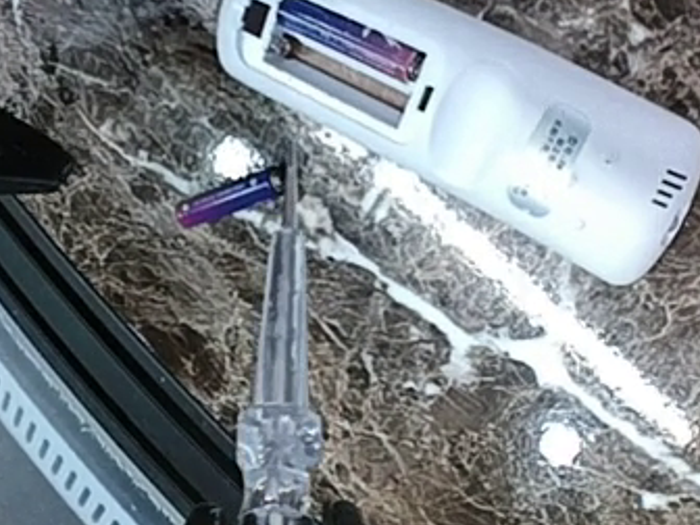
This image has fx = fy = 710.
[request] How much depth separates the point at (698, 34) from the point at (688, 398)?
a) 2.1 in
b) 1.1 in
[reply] b
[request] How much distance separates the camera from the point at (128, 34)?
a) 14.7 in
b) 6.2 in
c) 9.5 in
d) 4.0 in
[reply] c
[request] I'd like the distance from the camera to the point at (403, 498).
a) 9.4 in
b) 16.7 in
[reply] a
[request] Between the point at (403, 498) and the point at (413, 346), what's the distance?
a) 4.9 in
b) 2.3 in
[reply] b
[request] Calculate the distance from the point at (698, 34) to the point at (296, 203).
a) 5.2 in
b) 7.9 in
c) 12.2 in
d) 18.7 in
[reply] a
